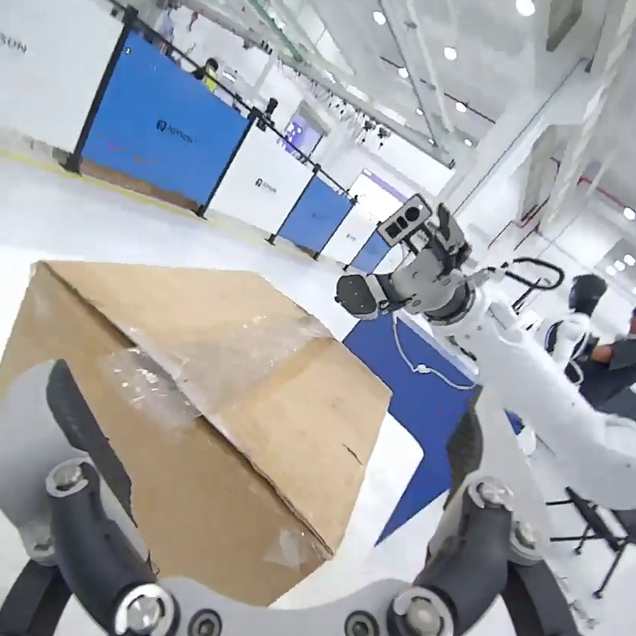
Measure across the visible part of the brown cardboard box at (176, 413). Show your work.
Real size ~ 26.1 cm
Edge pixels: (3, 355), (363, 476)
Size in pixels = sqrt((363 - 3)**2 + (476 - 355)**2) = 380 px
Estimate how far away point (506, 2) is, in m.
4.70
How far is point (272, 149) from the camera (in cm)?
399.7
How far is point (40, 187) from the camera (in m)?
2.27
